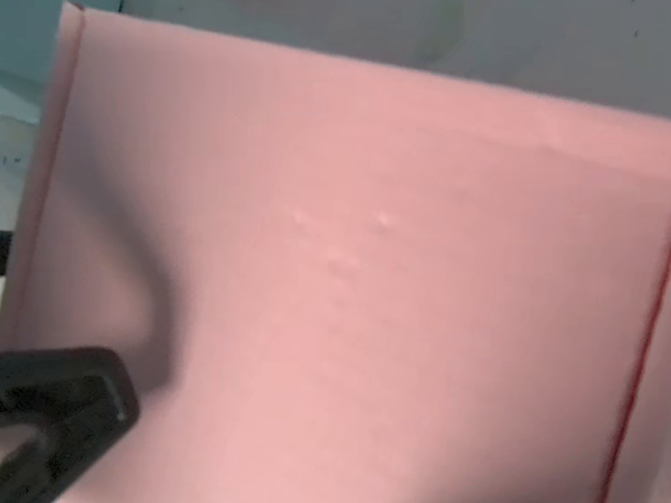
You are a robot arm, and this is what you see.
Along the camera's viewing axis, the point at (176, 157) is 13.8 centimetres out.
Looking through the camera, the point at (377, 484) is about 10.0 centimetres away.
Looking at the point at (22, 479) and the point at (582, 263), what sits nearer the lens is the point at (582, 263).
In the real scene, the point at (22, 479) and the point at (377, 484) are separated by 6.0 centimetres, point to point.
